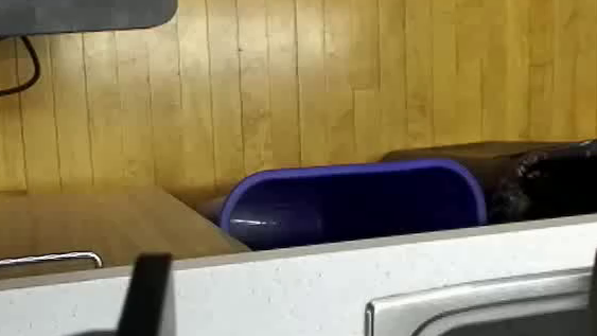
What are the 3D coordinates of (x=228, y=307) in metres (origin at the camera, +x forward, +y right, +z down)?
(0.605, -0.055, 0.110)

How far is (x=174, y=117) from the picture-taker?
4.645 ft

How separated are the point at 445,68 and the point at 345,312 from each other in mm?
1051

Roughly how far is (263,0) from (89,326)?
989mm

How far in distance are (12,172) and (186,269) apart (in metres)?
0.84

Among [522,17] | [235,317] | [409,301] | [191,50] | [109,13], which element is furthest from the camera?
[522,17]

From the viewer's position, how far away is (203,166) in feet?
4.74

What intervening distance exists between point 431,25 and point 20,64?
0.80 metres

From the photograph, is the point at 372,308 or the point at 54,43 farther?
the point at 54,43

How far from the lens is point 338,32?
1520 millimetres

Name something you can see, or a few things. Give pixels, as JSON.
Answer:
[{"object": "blue bin", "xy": [353, 202]}]

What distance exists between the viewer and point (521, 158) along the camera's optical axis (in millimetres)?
1220

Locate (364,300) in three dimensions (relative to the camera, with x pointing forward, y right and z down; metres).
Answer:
(0.643, 0.053, 0.110)

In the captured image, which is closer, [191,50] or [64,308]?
[64,308]

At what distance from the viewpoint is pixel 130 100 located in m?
1.38

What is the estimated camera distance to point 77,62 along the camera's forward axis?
134.4cm

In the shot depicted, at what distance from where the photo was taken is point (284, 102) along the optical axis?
1.49 m

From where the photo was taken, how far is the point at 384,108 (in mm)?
1569
